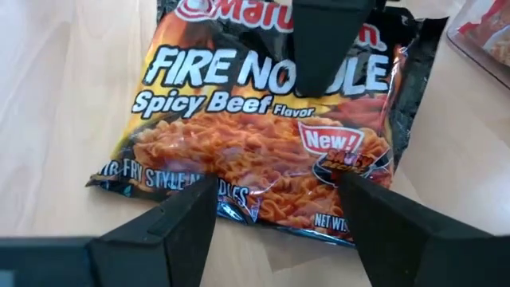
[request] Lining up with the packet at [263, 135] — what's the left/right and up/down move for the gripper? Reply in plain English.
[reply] It needs 0.7 cm left and 2.3 cm up.
